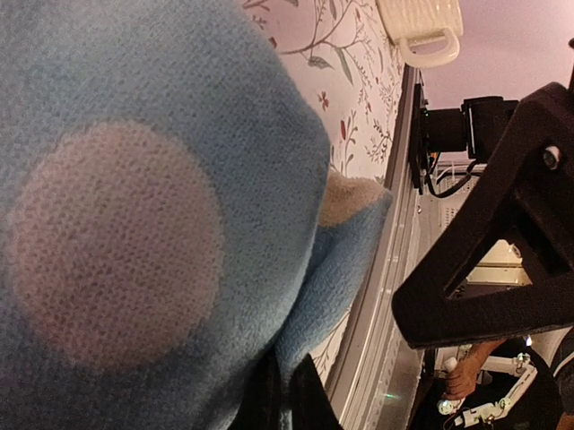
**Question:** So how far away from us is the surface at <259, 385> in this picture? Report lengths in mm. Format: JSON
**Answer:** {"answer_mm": 72}

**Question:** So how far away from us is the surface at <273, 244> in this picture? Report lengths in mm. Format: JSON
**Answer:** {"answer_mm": 84}

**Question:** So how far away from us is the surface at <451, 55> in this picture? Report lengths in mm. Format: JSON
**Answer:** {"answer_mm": 249}

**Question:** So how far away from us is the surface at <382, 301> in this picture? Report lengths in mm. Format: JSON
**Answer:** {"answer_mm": 232}

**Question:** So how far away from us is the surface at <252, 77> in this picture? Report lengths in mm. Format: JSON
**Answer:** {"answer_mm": 74}

